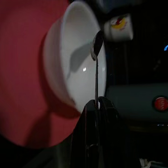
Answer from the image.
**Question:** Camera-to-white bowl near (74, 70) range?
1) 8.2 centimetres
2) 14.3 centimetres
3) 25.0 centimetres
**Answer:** 3) 25.0 centimetres

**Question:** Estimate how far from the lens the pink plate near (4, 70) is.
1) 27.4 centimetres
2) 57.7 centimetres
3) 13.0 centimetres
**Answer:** 3) 13.0 centimetres

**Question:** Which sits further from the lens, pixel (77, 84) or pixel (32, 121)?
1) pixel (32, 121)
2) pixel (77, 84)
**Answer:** 2) pixel (77, 84)

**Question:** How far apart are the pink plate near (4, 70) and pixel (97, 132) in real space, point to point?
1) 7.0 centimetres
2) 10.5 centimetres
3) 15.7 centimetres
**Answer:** 2) 10.5 centimetres

